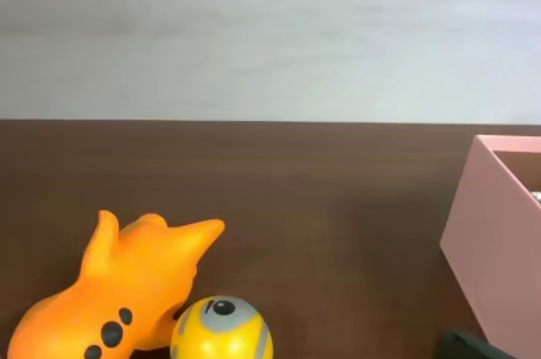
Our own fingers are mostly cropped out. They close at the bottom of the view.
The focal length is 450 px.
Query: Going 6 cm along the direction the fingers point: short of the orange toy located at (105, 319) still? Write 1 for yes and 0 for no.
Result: 1
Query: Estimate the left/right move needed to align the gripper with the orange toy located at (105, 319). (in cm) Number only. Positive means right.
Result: -6.1
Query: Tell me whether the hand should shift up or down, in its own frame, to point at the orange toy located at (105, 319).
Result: down
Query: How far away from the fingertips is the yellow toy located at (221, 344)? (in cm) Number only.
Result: 15.1
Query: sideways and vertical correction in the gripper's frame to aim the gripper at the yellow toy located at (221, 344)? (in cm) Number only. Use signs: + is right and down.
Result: (0.1, 10.5)
